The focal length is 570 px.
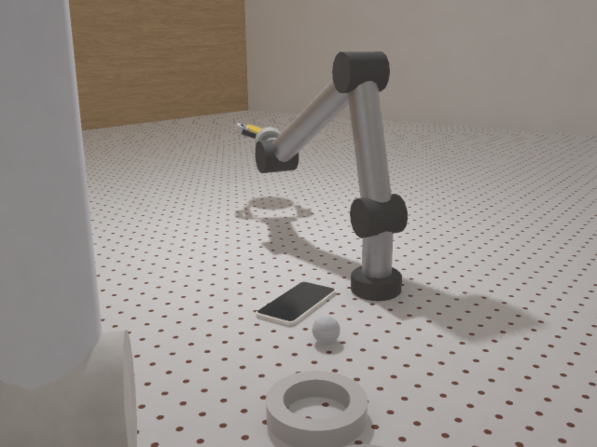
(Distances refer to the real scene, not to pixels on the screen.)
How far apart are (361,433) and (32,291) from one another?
15.30 inches

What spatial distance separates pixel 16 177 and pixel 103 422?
0.17 metres

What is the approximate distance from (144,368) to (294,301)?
272mm

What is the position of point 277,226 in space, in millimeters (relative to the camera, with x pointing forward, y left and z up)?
(1348, 50, -8)

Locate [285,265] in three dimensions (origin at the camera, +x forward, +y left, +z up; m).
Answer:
(1.102, 0.024, -0.082)

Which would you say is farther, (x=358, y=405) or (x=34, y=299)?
(x=358, y=405)

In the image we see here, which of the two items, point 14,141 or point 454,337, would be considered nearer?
point 14,141

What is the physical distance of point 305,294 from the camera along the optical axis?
37.44 inches

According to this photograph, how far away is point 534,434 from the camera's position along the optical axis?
2.013 feet

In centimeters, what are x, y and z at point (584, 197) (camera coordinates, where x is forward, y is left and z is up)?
(157.6, -79.4, 7.1)

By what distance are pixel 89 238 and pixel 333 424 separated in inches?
12.99

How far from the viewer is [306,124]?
3.396 feet

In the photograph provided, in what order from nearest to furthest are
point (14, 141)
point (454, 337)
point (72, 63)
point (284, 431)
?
point (14, 141) < point (72, 63) < point (284, 431) < point (454, 337)

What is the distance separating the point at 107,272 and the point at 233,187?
709 millimetres

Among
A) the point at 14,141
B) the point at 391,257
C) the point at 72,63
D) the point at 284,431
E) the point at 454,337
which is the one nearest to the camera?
the point at 14,141

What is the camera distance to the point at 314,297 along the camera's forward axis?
940mm

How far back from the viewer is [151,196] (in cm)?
163.8

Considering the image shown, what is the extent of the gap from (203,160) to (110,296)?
4.127 ft

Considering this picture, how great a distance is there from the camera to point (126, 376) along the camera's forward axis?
1.389 feet

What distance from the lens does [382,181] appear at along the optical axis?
917mm

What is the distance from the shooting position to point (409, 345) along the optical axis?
31.58 inches

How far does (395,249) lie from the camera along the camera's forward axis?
1.19 metres
